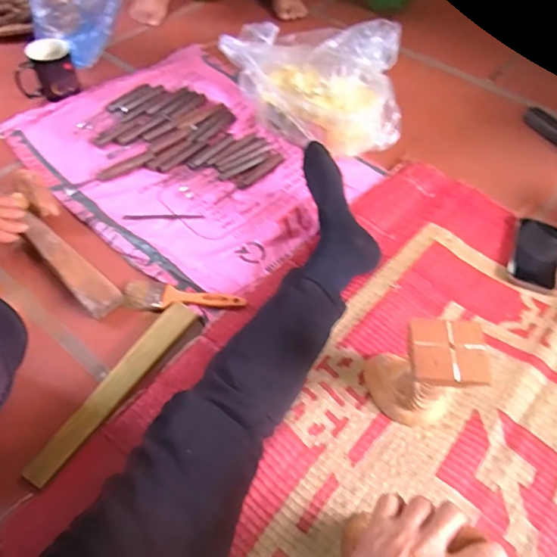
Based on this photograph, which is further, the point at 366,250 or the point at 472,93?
the point at 472,93

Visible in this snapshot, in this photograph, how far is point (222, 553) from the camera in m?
0.472

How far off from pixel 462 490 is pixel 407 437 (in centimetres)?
8.3

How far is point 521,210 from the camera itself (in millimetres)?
835

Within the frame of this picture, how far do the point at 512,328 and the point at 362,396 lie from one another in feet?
0.829

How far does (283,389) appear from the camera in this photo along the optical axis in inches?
22.70

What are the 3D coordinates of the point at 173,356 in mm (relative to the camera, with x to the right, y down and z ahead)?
(-144, 108, 668)

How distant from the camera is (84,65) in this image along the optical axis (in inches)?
39.34

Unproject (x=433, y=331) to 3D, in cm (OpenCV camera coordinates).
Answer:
(16.3, 5.5, 51.1)

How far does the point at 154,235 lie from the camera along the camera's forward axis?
2.586 ft

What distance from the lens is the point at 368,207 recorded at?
32.54 inches

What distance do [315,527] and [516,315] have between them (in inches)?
16.56

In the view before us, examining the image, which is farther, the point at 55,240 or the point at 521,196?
the point at 521,196

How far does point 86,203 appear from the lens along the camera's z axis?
0.829 metres

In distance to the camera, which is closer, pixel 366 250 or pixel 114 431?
pixel 114 431

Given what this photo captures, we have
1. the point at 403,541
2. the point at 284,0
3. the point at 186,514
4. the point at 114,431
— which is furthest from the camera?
the point at 284,0

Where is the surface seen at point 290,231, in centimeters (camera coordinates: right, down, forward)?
(2.0, -7.6, 79.2)

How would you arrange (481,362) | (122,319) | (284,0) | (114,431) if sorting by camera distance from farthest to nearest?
1. (284,0)
2. (122,319)
3. (114,431)
4. (481,362)

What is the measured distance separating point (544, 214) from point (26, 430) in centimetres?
85.4

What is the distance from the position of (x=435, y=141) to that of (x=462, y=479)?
2.023ft

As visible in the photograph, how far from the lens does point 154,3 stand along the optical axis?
1223mm

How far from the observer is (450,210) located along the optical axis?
0.838 m

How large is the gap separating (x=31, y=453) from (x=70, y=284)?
0.747 feet
